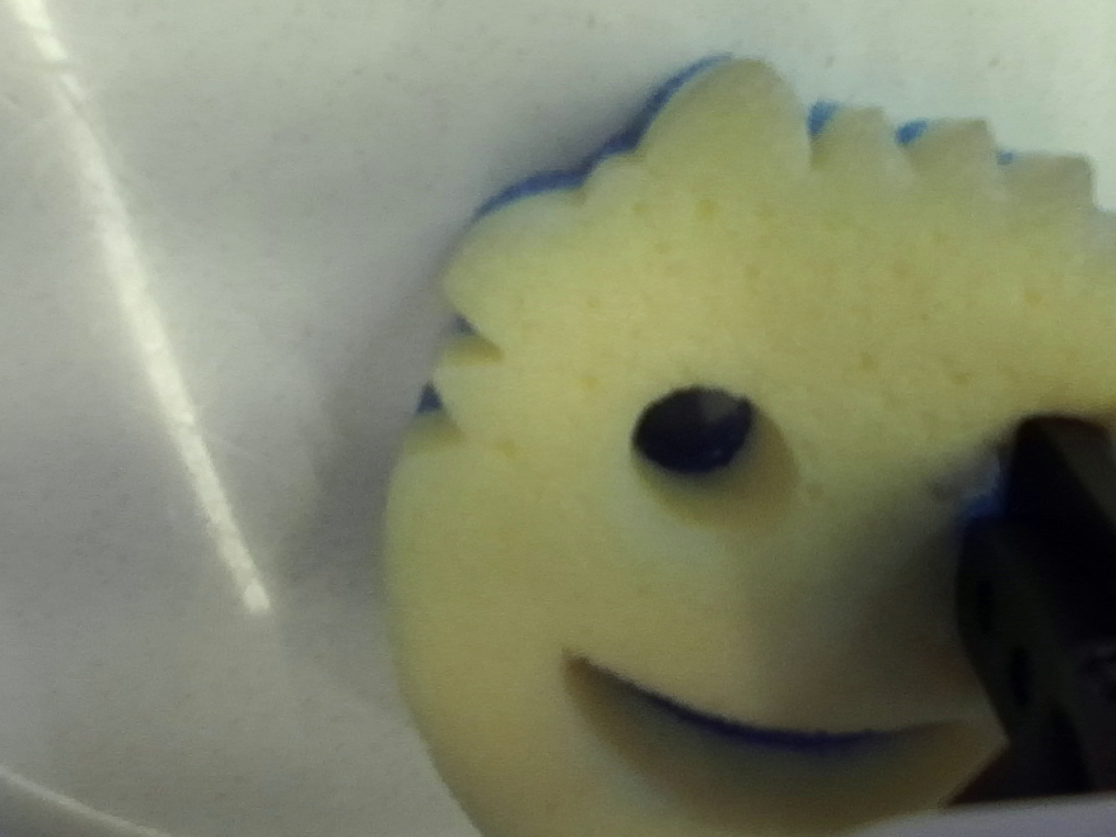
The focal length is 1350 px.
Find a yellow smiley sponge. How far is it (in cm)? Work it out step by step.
Position in the image: (783, 303)
Edges: (445, 286), (952, 610)
Size in the image = sqrt((952 - 445)^2 + (610 - 286)^2) = 602 px
Physical size: about 6.8 cm
Depth = focal length * physical size / size in the image = 1350 * 6.8 / 602 = 15.2 cm
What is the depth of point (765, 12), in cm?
17.0
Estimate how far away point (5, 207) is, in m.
0.171
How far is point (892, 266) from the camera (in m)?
0.141
